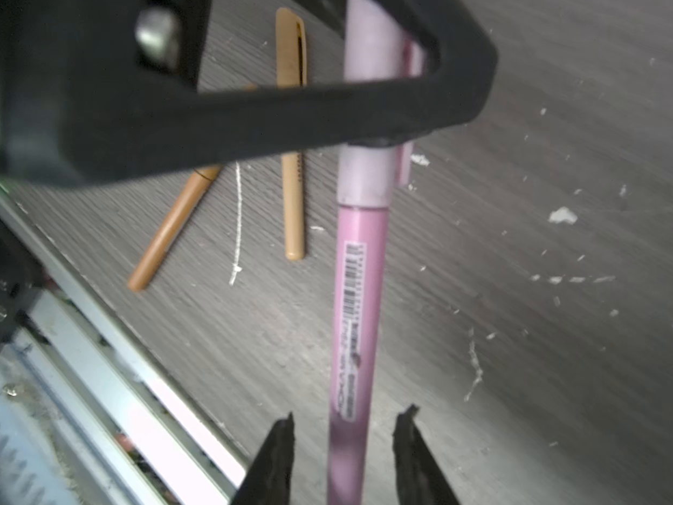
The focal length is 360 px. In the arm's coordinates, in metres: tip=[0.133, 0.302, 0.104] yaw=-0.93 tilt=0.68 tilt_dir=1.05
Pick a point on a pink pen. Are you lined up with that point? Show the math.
Pink pen: pixel (356, 316)
Going straight down, the gripper lands at: (401, 362)
Offset right in the image ≈ 0.008 m, after correcting for the viewing angle (in raw pixels, the point is left of the landing spot)
Offset up in the image ≈ 0.030 m
Image right, in the arm's axes = (cos(yaw), sin(yaw)) = (cos(-0.93), sin(-0.93)) = (0.598, -0.802)
Image up, in the arm's axes = (-sin(yaw), cos(yaw)) = (0.802, 0.598)
Move = offset right × image right + offset up × image up = 0.008 × (0.598, -0.802) + 0.030 × (0.802, 0.598) = (0.029, 0.012) m
Target = tip + move = (0.133, 0.302) + (0.029, 0.012) = (0.162, 0.314) m
Length of the move = √(0.029² + 0.012²) = 0.031 m
Lined up (within 0.02 m)? 0.031 ≥ 0.02, so no
